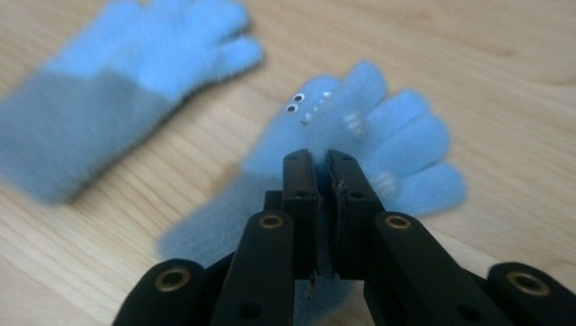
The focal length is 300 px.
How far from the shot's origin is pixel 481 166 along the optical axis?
5.23 inches

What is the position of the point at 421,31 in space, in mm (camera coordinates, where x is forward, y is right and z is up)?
(164, 75, 73)

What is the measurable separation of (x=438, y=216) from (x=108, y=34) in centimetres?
17.3

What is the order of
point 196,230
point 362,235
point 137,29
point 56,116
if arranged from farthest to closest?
1. point 137,29
2. point 56,116
3. point 196,230
4. point 362,235

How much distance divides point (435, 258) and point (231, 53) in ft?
0.42

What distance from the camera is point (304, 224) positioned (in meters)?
0.07

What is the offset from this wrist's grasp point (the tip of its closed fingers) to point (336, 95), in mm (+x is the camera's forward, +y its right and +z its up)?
(9, 11, 34)

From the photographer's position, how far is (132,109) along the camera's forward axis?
0.13 metres

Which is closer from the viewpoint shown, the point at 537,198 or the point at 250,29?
the point at 537,198

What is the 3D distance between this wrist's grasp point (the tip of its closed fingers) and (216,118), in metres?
0.06

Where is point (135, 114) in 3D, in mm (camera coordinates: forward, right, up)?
(129, -67, 21)

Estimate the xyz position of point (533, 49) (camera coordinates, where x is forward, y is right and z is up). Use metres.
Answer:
(0.161, 0.135, 0.062)

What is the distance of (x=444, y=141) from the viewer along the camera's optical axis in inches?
4.74

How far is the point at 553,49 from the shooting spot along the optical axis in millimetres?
161

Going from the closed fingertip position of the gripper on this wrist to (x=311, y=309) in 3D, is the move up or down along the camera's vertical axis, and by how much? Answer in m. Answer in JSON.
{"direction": "down", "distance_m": 0.037}

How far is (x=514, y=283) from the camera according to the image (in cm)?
5.3

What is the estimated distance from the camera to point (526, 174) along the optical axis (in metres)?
0.13

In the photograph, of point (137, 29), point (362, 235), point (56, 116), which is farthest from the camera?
point (137, 29)

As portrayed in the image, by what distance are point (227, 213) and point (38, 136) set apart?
8.8 centimetres

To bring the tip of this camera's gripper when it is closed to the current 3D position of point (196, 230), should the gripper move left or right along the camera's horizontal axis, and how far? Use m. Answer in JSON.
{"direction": "left", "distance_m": 0.040}

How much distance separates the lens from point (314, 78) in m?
0.14

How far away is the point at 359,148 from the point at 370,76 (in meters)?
0.04

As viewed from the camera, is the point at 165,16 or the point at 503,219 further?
the point at 165,16

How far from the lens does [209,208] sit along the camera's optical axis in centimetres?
10.1

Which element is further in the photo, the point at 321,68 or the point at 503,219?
the point at 321,68

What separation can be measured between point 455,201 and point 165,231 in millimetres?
117

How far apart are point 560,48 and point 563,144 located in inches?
2.47
